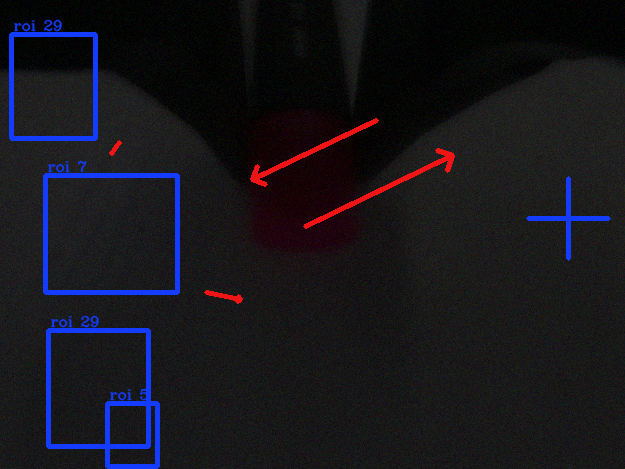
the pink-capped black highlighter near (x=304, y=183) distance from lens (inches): 4.9
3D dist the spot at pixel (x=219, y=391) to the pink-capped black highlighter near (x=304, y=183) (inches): 2.0
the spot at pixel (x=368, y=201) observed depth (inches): 5.8
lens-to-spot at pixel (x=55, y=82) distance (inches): 6.2
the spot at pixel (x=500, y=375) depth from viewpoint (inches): 5.0
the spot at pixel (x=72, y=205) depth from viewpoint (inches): 5.4
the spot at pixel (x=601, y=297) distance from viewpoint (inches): 5.5
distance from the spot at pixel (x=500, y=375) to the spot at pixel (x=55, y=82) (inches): 5.7
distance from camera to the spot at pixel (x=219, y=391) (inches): 4.7
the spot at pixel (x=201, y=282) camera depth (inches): 5.2
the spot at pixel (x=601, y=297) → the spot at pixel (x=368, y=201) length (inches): 2.4
